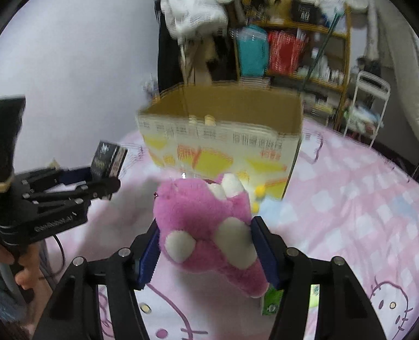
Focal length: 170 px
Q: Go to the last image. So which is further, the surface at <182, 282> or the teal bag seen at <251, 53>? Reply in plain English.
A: Probably the teal bag seen at <251, 53>.
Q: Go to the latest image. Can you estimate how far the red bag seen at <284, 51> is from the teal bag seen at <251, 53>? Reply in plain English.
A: That's roughly 195 millimetres.
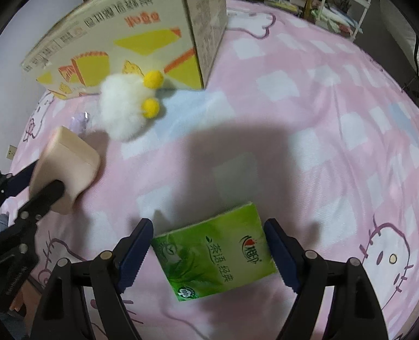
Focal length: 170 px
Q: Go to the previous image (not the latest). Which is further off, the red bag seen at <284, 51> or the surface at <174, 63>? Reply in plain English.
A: The surface at <174, 63>, it's more distant.
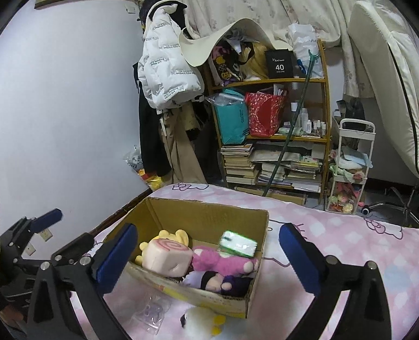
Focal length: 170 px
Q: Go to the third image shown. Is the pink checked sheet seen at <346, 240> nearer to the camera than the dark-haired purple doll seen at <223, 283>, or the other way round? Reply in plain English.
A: Should be the dark-haired purple doll.
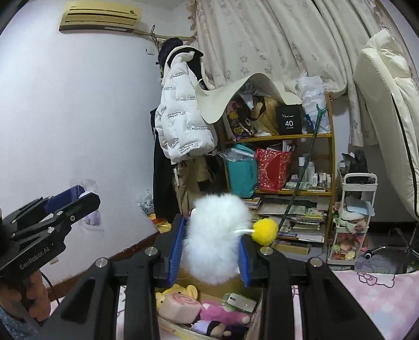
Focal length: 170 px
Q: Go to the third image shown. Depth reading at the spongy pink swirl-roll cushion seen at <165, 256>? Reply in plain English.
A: 213 millimetres, roughly.
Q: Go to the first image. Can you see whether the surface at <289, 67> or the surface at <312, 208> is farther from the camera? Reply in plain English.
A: The surface at <289, 67> sits farther back.
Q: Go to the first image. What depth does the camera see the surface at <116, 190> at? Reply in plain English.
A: Somewhere near 165 millimetres.
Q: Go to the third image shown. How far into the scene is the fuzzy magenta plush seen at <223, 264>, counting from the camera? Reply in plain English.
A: The camera is 228 millimetres from the fuzzy magenta plush seen at <223, 264>.
